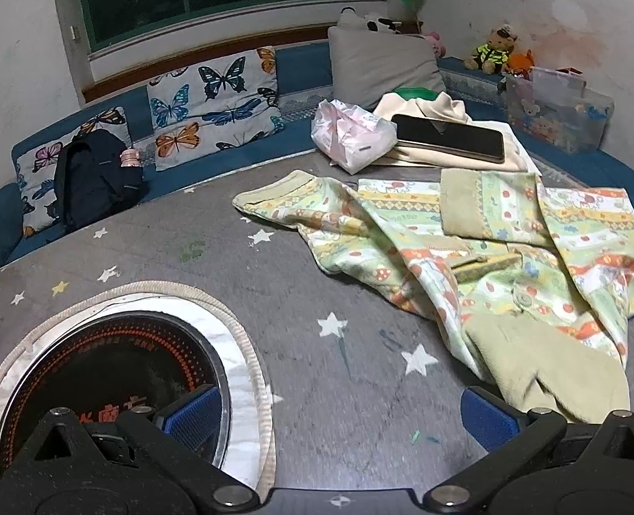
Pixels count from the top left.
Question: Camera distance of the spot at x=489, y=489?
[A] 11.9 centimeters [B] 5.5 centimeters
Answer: [B]

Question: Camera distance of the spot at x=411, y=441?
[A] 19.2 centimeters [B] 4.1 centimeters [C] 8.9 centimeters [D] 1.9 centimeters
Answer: [A]

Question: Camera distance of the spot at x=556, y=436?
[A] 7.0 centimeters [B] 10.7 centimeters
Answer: [A]

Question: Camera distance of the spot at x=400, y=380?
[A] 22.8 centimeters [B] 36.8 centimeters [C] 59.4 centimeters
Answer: [A]

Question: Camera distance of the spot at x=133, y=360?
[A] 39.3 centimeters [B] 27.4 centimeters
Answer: [B]

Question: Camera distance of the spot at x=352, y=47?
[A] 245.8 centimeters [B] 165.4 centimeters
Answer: [B]

